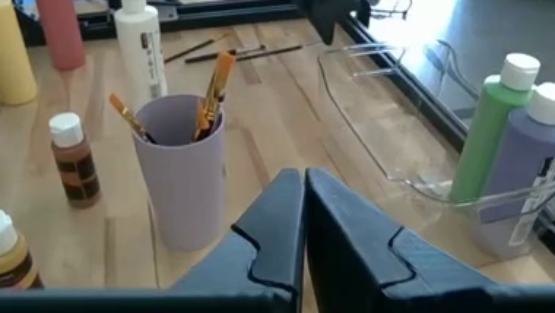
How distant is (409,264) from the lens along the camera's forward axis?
0.066m

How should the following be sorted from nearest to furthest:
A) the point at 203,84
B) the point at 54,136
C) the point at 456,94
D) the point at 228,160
the point at 54,136
the point at 228,160
the point at 203,84
the point at 456,94

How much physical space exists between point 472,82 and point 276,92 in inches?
73.64

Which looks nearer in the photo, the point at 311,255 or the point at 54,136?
the point at 311,255

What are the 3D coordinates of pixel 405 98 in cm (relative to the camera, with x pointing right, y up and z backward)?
(17.7, 8.1, -65.6)

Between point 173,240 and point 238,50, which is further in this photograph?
point 238,50

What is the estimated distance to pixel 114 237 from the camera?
1.489 ft

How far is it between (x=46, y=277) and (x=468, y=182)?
39.9 cm

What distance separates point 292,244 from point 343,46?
2.415ft

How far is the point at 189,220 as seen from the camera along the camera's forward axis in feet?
1.391

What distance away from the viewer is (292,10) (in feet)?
2.771

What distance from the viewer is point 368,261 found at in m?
0.067

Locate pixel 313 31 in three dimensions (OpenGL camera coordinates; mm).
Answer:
(62, 218, -811)

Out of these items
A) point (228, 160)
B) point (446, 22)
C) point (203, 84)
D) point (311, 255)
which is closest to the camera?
point (311, 255)

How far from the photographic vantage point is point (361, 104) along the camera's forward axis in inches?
25.19

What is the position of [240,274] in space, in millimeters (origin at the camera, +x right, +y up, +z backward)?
(-5, -15, -63)

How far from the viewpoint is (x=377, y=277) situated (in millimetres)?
63

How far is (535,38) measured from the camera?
2636mm

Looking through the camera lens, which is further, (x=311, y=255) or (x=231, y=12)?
(x=231, y=12)

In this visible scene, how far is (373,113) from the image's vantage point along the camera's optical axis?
2.052 ft

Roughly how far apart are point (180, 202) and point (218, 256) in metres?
0.349

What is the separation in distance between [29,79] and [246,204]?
351mm

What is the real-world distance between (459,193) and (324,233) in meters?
0.436
